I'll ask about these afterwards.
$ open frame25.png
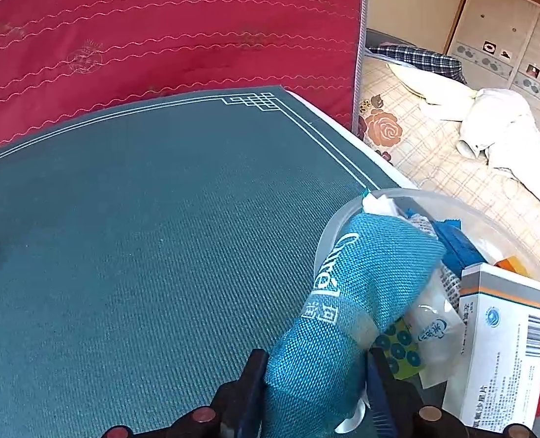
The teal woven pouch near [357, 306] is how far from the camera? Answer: About 4.4 in
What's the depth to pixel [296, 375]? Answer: About 3.7 in
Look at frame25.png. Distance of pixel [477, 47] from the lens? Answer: About 94.5 in
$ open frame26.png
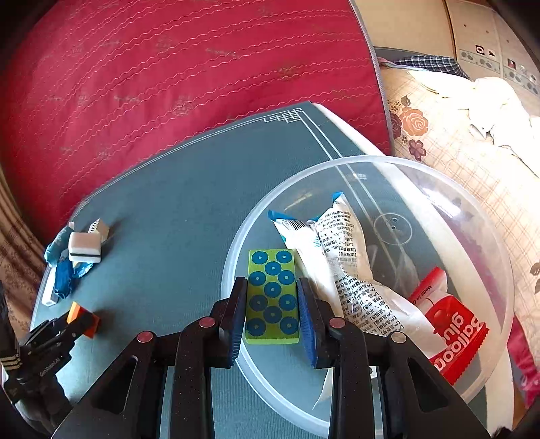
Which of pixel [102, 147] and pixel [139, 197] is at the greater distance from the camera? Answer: Pixel [102, 147]
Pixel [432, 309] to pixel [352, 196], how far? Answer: About 5.3 in
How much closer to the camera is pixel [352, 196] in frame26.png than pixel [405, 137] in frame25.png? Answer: 26.2 in
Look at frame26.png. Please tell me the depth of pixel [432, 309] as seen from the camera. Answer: About 3.6 in
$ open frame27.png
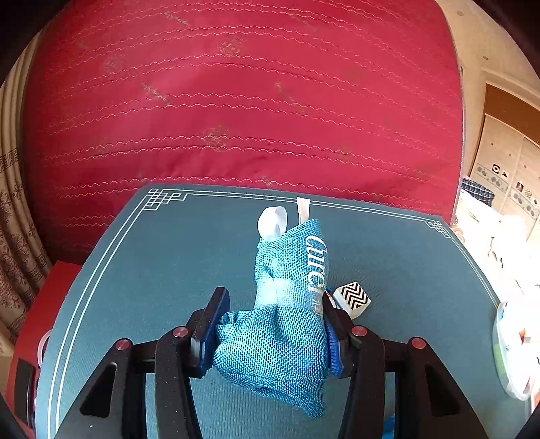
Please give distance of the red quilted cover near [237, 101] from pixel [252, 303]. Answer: About 16.5 in
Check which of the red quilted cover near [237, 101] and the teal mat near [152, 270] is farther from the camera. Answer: The red quilted cover
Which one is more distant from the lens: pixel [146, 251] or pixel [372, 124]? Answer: Pixel [372, 124]
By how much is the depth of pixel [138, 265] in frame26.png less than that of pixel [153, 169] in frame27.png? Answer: 8.2 in
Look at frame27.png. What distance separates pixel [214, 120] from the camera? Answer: About 15.9 in
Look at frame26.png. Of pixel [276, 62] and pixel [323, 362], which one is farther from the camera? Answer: Pixel [276, 62]
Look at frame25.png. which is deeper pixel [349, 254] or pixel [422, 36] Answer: Pixel [422, 36]
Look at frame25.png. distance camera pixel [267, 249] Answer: About 8.5 in
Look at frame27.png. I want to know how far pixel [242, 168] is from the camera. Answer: About 18.7 in
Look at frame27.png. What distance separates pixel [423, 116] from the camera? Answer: About 18.3 in
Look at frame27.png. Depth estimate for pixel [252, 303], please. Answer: About 8.4 in
